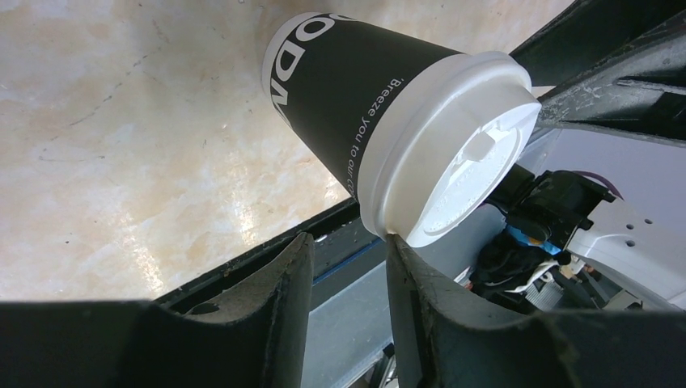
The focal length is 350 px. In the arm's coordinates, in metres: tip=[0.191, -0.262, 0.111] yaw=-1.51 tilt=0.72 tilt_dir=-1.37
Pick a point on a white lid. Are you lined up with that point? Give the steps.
White lid: pixel (449, 162)
Spot straight below the gripper: (236, 136)
Error right in the image ≈ 0.022 m
Error up in the image ≈ 0.045 m (as if seen from straight overhead; perspective puts the point's pixel below the landing spot)
Image right, in the arm's axes = (cos(yaw), sin(yaw)) = (cos(-1.51), sin(-1.51)) = (0.061, -0.998)
Image up, in the arm's axes = (-sin(yaw), cos(yaw)) = (0.998, 0.061)
Move = error right · image right + error up · image up = 0.022 · (0.061, -0.998) + 0.045 · (0.998, 0.061) = (0.046, -0.019) m
Goal = tip + move = (0.191, -0.262) + (0.046, -0.019) = (0.237, -0.281) m
Distance to move = √(0.046² + (-0.019)²) = 0.050 m
Lined up (within 0.02 m)? 0.050 ≥ 0.02, so no
